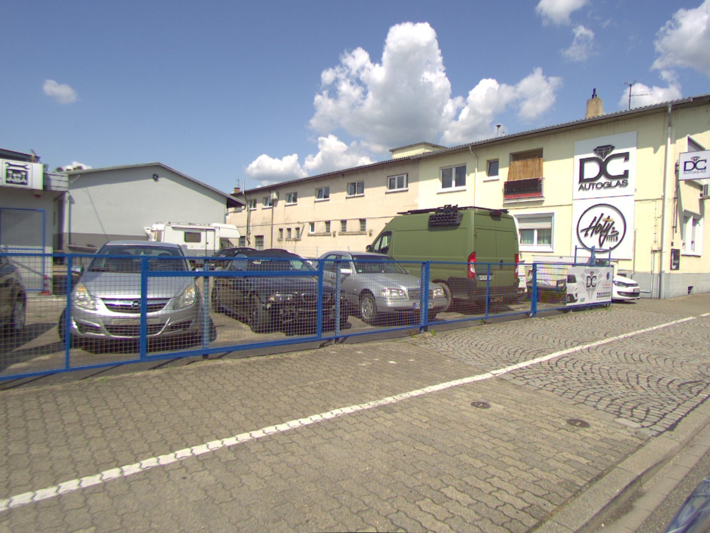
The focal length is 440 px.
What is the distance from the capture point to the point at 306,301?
7.30 meters

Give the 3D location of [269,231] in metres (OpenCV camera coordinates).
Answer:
(-7.99, -3.16, 41.27)

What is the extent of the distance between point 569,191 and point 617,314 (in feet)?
33.1

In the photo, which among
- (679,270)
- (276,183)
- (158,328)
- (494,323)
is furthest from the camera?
(276,183)

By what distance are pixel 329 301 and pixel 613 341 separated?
500 centimetres

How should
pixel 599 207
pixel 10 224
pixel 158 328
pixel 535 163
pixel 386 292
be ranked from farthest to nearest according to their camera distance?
pixel 535 163 > pixel 599 207 > pixel 10 224 > pixel 386 292 > pixel 158 328

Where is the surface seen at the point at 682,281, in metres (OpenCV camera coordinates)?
(13.08, 0.59, 17.35)

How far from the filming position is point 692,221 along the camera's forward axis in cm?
1857

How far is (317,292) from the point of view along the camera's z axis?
20.7 ft

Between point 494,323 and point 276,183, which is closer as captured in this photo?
point 494,323

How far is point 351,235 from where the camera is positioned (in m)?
31.9

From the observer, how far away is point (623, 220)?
708 inches

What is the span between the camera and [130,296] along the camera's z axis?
190 inches

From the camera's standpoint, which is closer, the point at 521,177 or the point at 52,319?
the point at 52,319

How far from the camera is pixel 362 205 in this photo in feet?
102

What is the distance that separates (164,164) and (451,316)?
28238mm

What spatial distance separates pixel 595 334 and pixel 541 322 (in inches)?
51.3

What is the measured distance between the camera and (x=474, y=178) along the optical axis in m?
23.7

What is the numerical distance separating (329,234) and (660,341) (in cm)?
2738

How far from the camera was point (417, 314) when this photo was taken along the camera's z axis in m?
7.68

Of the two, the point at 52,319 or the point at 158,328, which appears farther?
the point at 158,328

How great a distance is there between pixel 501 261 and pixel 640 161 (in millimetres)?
10944

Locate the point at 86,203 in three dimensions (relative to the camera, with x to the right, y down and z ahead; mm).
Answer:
(-17694, -3987, 29373)
